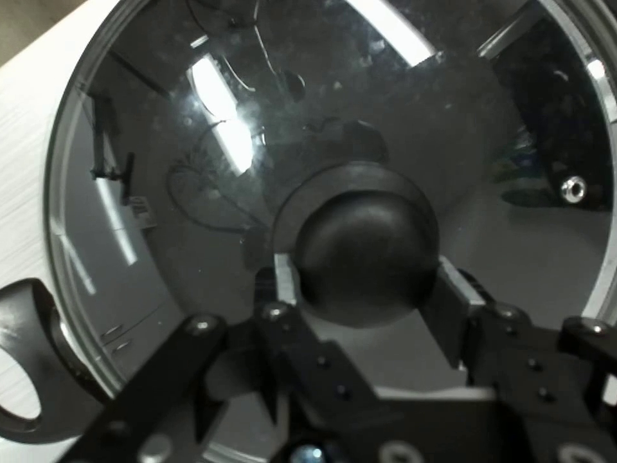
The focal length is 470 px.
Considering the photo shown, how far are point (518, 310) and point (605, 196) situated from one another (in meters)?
0.110

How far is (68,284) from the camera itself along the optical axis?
0.212 meters

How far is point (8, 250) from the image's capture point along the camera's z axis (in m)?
0.315

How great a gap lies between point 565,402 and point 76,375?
8.99 inches

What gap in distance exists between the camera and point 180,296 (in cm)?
22.6

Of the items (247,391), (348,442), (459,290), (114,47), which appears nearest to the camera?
(348,442)

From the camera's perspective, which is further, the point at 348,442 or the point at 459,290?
the point at 459,290

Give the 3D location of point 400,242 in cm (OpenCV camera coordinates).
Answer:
(2.9, 0.4, 15.1)

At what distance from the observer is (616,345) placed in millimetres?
118

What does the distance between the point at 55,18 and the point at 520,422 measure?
4.448 feet

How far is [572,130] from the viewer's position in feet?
0.684

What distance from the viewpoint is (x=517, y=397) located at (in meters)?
0.092

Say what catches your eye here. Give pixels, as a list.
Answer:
- lid (231,213)

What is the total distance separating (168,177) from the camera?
212mm

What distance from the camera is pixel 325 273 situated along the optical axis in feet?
0.507

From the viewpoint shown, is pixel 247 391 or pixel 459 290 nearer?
pixel 247 391

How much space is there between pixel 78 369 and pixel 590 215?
257 mm

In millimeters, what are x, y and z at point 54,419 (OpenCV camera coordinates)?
(-132, 98, 236)
